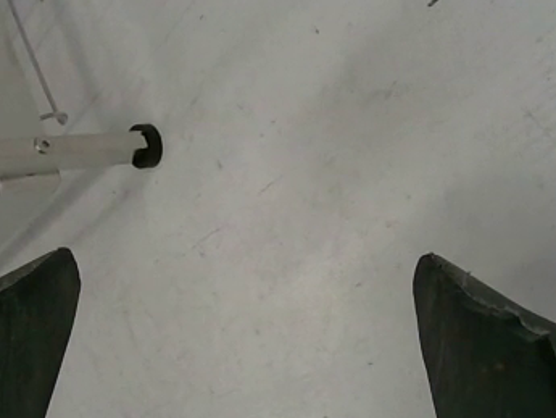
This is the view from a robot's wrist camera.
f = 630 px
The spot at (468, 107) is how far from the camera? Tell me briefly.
Maybe 21.1 cm.
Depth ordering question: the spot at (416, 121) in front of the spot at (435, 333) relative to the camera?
No.
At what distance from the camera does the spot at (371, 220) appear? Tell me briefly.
Close to 24.5 cm.
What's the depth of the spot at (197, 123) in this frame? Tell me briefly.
30.4 cm from the camera.
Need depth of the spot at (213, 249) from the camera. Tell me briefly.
Close to 31.0 cm.
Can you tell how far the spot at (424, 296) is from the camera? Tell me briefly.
It's 14.1 cm away.
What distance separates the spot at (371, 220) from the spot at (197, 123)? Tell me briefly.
10.6 cm
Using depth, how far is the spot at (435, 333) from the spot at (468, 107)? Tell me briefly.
Around 10.4 cm, point to point.
